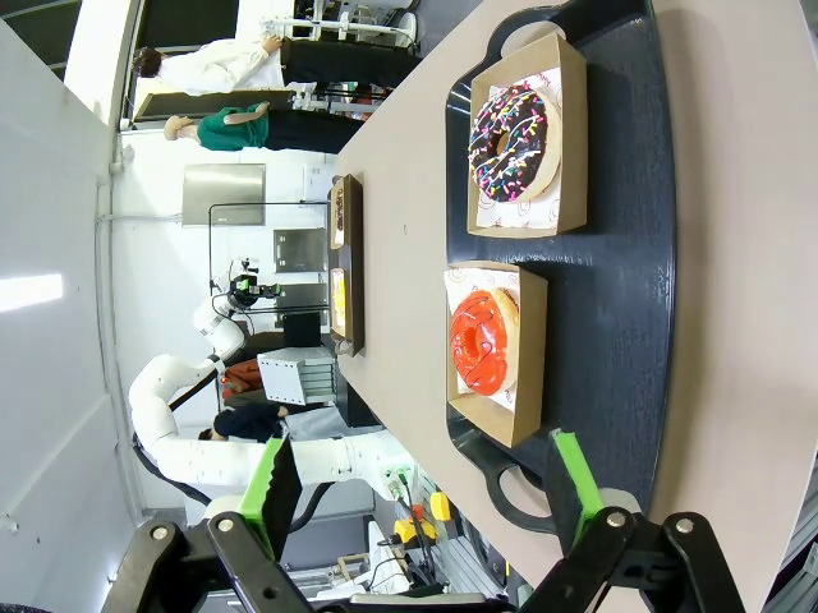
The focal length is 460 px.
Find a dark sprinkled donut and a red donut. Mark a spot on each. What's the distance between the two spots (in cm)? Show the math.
Dark sprinkled donut: at (504, 173), depth ≈ 32.6 cm
Red donut: at (483, 339), depth ≈ 38.9 cm
Gap across the image ≈ 12.5 cm
Depth gap = 38.9 - 32.6 = 6.3 cm
Total distance = √(gap across the image² + depth gap²) = √(12.5² + 6.3²) = 14.0 cm
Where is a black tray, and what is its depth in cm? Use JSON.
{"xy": [609, 271], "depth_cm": 29.2}
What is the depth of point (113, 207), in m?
3.707
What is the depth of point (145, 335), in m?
3.887
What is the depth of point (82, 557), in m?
2.430
